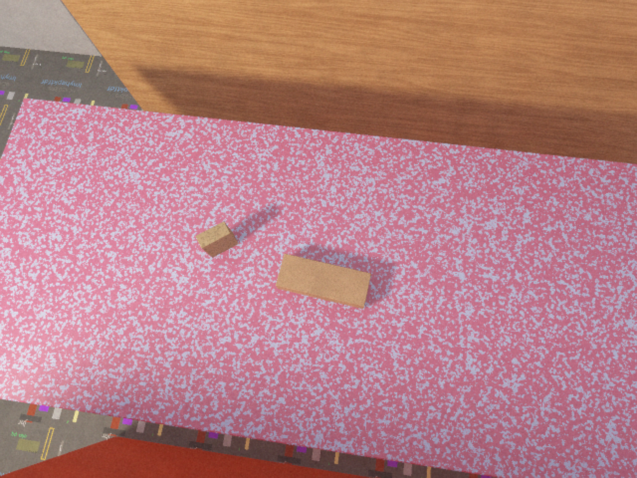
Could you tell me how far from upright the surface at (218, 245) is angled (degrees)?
1°
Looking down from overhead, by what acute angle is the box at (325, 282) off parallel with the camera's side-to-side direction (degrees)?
14°
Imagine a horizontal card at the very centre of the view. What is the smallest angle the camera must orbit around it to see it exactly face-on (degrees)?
16°
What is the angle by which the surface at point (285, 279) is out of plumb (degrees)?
90°
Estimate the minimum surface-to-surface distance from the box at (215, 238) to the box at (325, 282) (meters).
0.089 meters
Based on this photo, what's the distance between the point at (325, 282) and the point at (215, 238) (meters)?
0.194 meters
